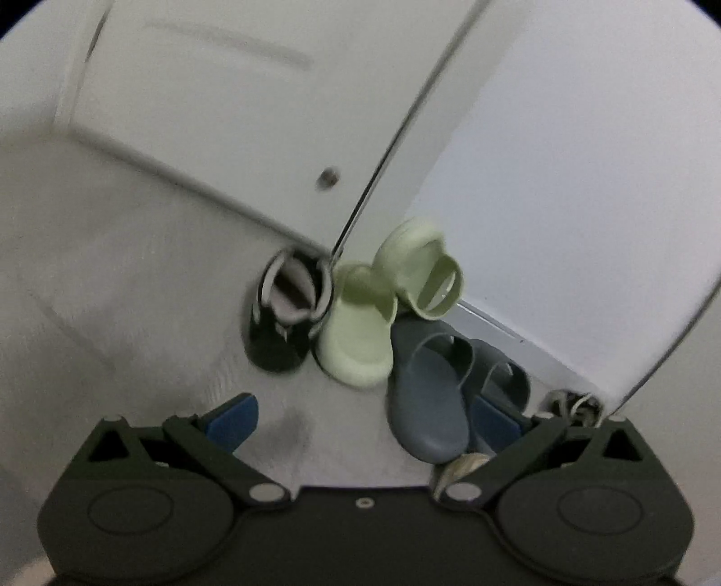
1. Taking depth into account, what's the distance between the spot at (209, 60) and the spot at (107, 405)?
58.1 cm
2. Taking depth into account, what's the distance between the spot at (612, 277) and the spot at (251, 212)?
73.6 cm
3. Taking depth into account, what's the distance between the spot at (512, 470) and the spot at (400, 391)?
34.6 cm
4. If I'm looking through this camera, how far away is the spot at (400, 391)?
40.9 cm
5. Going by depth from the camera, is the spot at (107, 405) the nearer one relative to the spot at (512, 470)?
no
6. How far from the camera would you say the spot at (612, 277) is?
56.9 cm
